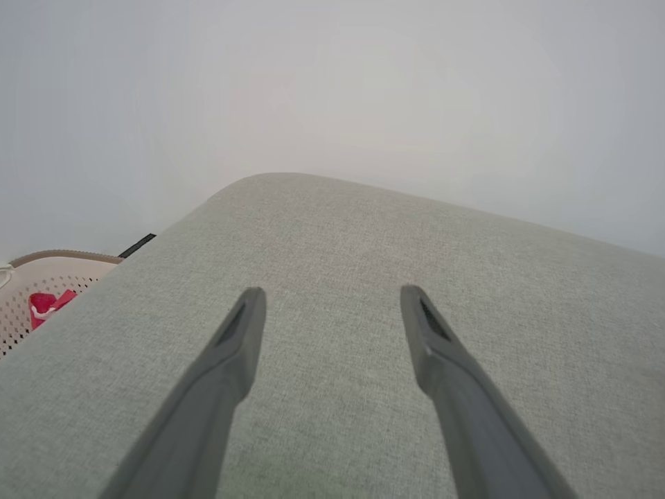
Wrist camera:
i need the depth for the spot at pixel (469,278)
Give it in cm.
26 cm.

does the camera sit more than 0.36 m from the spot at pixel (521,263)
no

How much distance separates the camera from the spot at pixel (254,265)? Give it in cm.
I'd say 27 cm.

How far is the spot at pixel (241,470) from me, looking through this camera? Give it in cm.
About 16 cm from the camera.

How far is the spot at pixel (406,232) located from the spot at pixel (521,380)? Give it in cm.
About 15 cm.

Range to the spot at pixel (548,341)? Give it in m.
0.22 m.

